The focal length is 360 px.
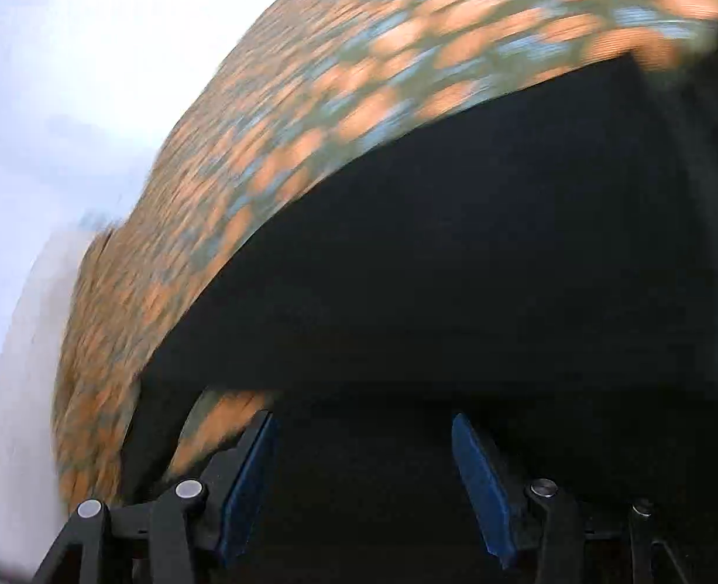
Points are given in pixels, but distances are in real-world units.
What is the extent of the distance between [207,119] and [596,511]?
104.7 centimetres

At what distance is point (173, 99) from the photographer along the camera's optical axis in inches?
54.09

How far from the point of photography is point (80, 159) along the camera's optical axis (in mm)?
1371

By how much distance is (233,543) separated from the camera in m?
0.06

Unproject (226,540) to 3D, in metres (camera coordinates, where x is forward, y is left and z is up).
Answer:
(0.058, 0.028, -0.051)

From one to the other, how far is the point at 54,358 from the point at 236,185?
131.5 centimetres

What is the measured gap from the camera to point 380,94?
0.686 feet

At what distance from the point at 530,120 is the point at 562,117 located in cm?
1.3

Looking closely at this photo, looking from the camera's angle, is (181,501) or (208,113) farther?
(208,113)

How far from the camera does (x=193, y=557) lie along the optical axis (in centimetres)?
4.9

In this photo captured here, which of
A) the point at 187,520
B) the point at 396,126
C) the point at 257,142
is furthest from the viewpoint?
the point at 257,142

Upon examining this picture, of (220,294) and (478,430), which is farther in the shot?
(220,294)

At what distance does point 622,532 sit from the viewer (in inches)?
1.95

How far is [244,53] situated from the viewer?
897mm

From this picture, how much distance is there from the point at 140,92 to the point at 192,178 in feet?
4.14

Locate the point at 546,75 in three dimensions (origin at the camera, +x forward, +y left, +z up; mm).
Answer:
(115, -76, 92)

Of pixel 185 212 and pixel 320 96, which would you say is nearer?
pixel 320 96

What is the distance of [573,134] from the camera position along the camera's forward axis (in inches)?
4.08

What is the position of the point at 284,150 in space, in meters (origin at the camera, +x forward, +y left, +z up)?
(0.291, 0.064, 0.123)

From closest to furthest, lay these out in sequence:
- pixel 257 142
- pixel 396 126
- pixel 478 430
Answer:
pixel 478 430 < pixel 396 126 < pixel 257 142

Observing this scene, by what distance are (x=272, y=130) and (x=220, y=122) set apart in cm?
39.1

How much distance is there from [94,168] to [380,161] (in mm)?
1962

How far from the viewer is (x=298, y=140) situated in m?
0.28
